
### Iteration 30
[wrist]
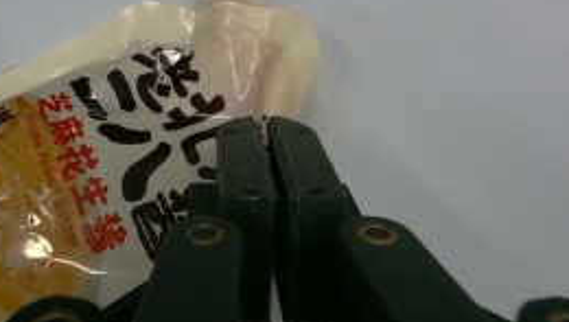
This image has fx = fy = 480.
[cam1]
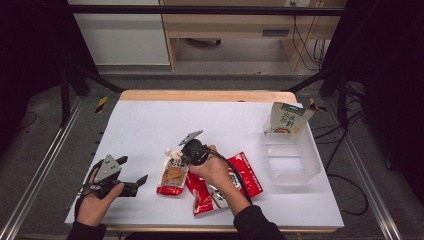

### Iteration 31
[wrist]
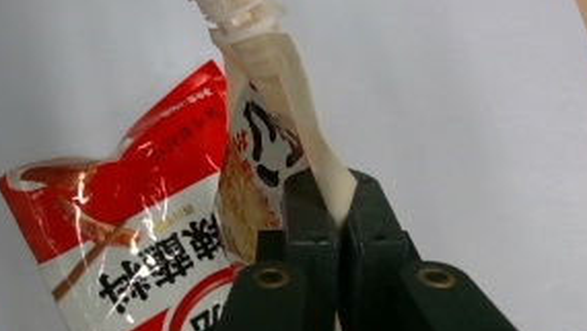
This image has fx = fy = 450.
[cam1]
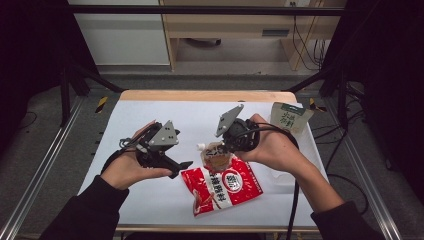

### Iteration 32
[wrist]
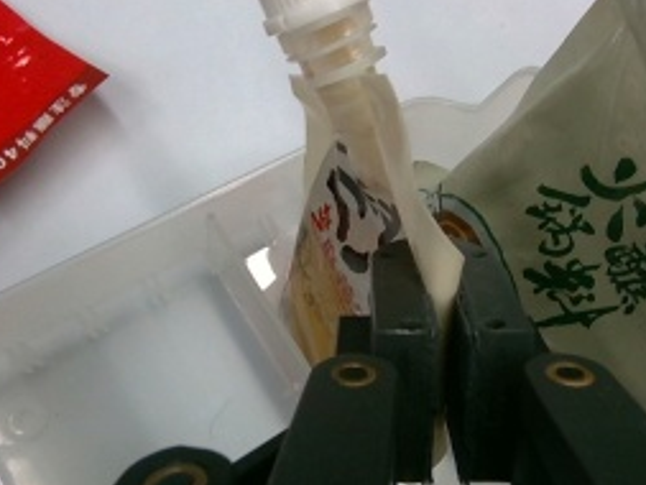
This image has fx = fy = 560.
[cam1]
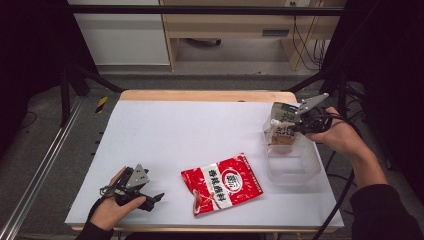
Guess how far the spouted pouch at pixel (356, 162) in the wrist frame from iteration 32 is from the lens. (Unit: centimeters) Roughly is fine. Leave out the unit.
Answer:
10
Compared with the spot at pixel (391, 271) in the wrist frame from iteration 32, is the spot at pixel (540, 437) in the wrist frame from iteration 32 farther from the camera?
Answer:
Nope.
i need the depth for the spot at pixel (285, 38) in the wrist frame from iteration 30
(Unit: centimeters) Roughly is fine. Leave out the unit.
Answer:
11
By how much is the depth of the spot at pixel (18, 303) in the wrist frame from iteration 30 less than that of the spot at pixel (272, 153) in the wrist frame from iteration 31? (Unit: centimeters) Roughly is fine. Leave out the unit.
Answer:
3
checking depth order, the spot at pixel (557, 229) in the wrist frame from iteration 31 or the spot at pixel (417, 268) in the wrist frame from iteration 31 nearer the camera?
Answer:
spot at pixel (417, 268) in the wrist frame from iteration 31
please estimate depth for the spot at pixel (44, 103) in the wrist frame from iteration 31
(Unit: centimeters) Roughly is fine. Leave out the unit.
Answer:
28
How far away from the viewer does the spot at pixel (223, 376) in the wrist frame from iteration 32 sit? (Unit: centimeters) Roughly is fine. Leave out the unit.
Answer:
23
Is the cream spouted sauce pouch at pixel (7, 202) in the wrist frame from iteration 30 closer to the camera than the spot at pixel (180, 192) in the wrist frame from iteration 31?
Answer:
Yep.
